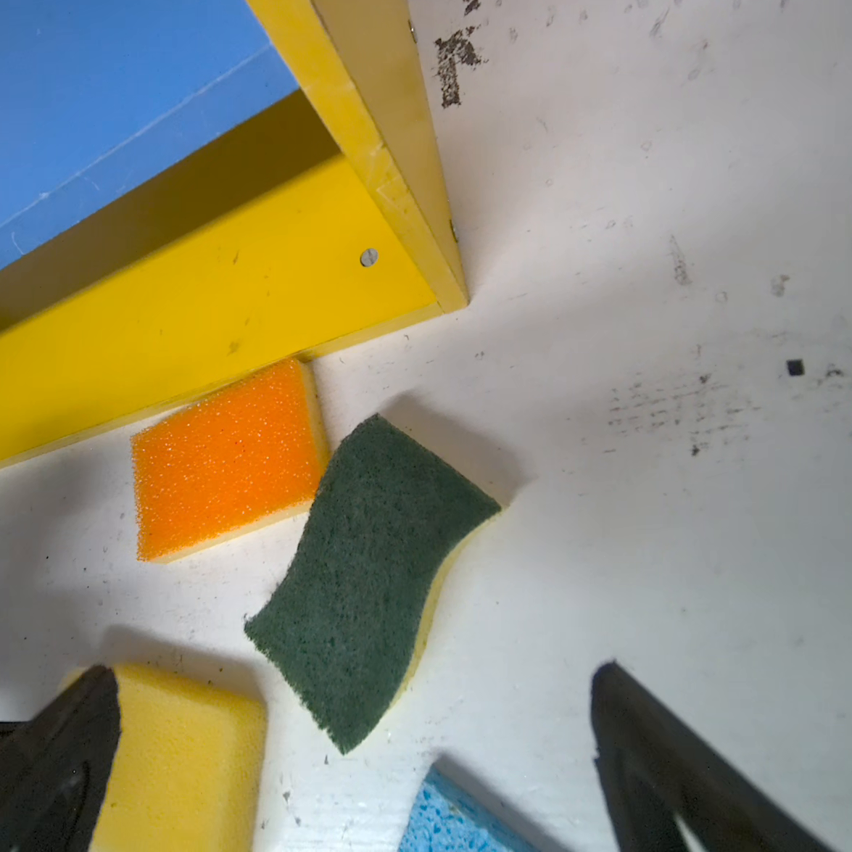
the green sponge @ column 340, row 626 ahead of fingertips along the gripper's pointing direction	80 mm
TCP line-up move for the light-blue sponge @ column 452, row 823	right: 34 mm, down: 113 mm
left/right shift for the orange-topped sponge @ column 229, row 463	left: 65 mm
